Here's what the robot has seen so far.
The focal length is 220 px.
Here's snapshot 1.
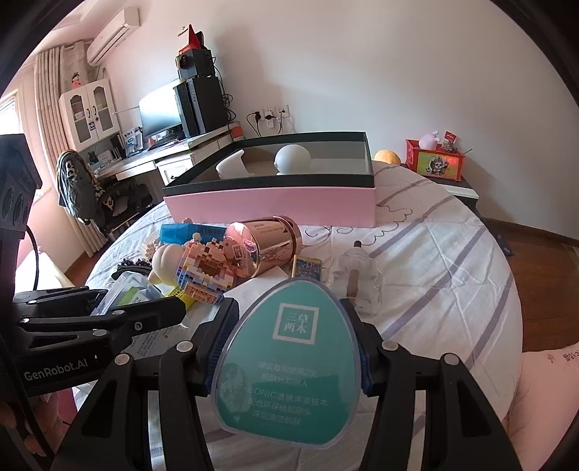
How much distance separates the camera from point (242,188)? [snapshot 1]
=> The distance from the camera to point (242,188) is 0.239m.
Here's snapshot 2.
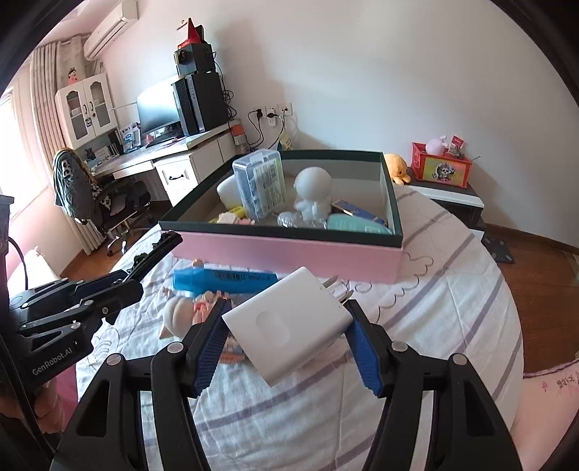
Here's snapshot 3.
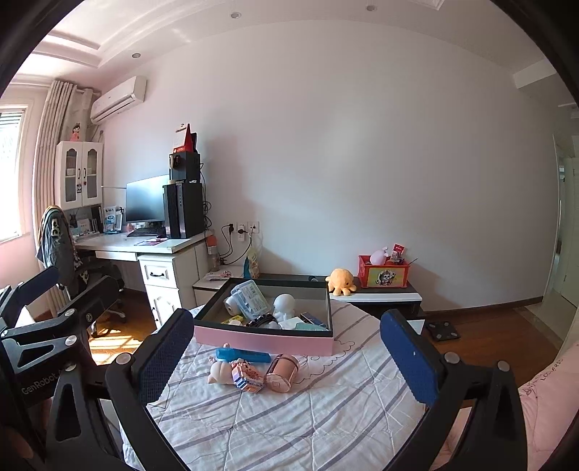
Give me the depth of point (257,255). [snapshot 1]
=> The camera is separated from point (257,255) by 0.164m.
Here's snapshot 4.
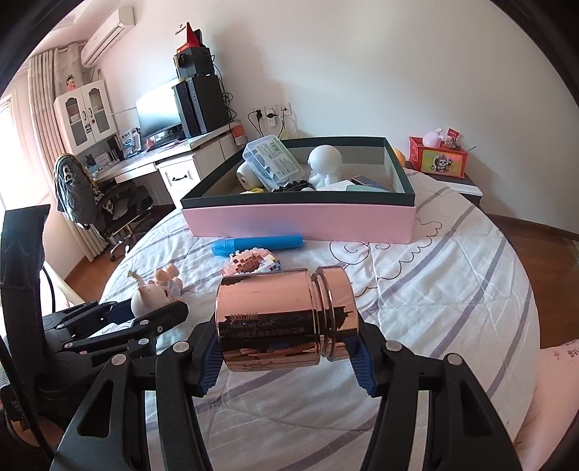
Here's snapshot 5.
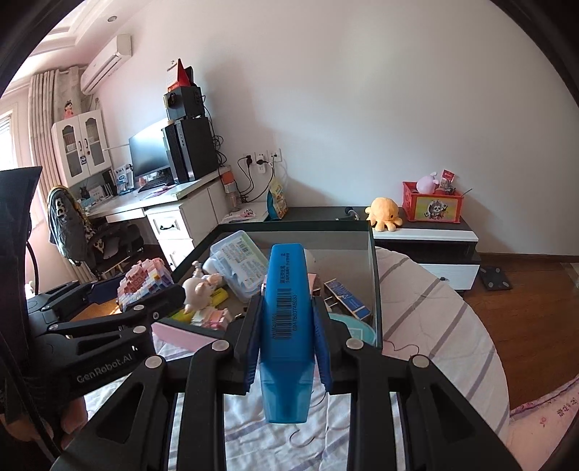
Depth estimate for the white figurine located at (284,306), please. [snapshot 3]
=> The estimated depth of the white figurine located at (284,306) from the camera is 0.476m.
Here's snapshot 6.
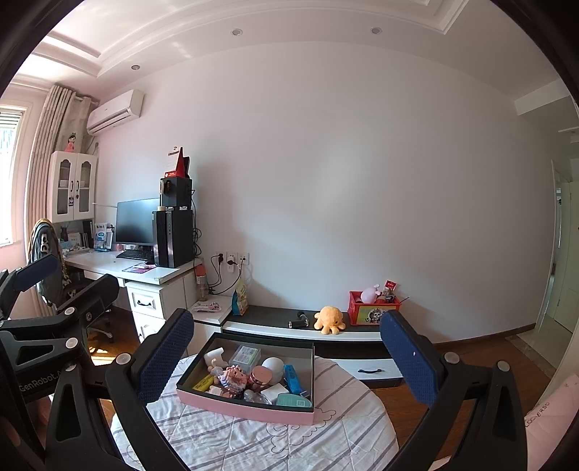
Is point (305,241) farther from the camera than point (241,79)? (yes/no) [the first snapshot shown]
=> No.
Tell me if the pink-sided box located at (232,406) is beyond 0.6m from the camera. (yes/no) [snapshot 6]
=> No.
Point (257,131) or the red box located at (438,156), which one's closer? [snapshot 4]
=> In the comparison between the red box located at (438,156) and point (257,131), the closer to the camera is the red box located at (438,156).
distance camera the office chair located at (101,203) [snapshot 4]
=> The distance from the camera to the office chair located at (101,203) is 1.193m.
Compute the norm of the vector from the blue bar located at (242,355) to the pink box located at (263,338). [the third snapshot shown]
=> A string stretched from the blue bar located at (242,355) to the pink box located at (263,338) would measure 0.056m.
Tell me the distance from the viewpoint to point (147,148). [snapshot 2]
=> Measured from the camera, point (147,148) is 1.300m away.
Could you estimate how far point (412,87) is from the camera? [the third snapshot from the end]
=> The estimated depth of point (412,87) from the camera is 0.858m.
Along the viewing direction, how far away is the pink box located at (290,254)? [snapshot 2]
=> The pink box located at (290,254) sits 0.212m from the camera.
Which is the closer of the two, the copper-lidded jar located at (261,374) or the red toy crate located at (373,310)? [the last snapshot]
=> The nearer to the camera, of the copper-lidded jar located at (261,374) and the red toy crate located at (373,310), is the copper-lidded jar.
